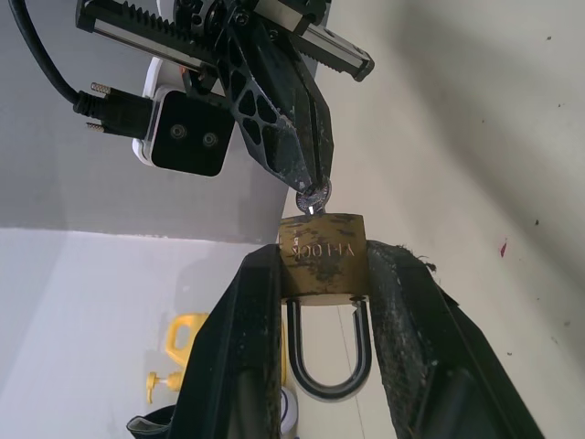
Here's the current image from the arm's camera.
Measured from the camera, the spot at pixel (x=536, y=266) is 15.3 centimetres away.
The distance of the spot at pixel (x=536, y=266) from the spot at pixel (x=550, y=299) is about 1.5 centimetres.
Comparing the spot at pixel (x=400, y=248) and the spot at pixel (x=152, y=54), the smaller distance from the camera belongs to the spot at pixel (x=400, y=248).
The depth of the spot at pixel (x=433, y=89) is 24.0 centimetres.
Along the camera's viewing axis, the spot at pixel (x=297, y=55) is 11.7 centimetres out.
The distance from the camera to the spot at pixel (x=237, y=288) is 7.7 centimetres.
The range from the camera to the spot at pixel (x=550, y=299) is 14.5 centimetres.
